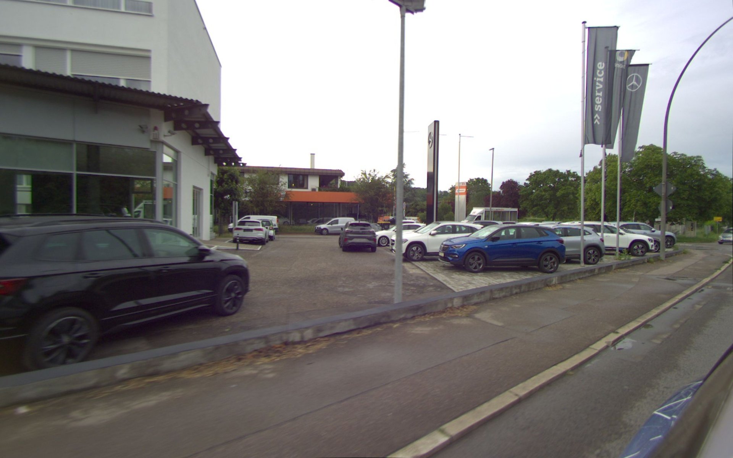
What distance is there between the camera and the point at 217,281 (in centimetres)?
615

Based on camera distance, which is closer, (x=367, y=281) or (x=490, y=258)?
(x=367, y=281)

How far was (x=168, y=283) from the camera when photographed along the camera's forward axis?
17.0 feet

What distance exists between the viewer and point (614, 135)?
14.8 metres

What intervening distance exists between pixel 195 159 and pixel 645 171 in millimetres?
45022

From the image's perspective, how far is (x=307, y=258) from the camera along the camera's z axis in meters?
15.5

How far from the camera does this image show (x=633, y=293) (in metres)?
8.23

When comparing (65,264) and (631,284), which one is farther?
(631,284)

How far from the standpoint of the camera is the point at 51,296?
12.7 ft

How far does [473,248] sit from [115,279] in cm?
1065

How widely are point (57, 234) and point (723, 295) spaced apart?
1231cm

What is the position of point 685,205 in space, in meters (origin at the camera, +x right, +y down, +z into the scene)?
(33.60, -1.86, 39.26)

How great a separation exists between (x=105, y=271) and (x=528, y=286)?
7.62 m

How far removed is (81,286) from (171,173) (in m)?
12.7

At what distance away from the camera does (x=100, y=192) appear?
12.6 m

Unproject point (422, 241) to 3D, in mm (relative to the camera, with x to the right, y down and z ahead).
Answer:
(2489, 679, 15650)

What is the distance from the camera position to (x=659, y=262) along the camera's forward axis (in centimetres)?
1478

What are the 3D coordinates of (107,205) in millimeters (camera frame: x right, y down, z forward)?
(-8539, -611, 12737)

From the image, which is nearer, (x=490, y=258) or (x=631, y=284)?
(x=631, y=284)

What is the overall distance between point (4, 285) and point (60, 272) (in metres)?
0.46

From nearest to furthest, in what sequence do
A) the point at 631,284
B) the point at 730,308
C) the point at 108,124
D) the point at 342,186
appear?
the point at 730,308
the point at 631,284
the point at 108,124
the point at 342,186

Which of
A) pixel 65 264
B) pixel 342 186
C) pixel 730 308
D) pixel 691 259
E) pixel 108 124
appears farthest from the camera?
pixel 342 186

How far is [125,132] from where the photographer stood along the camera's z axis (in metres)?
12.8
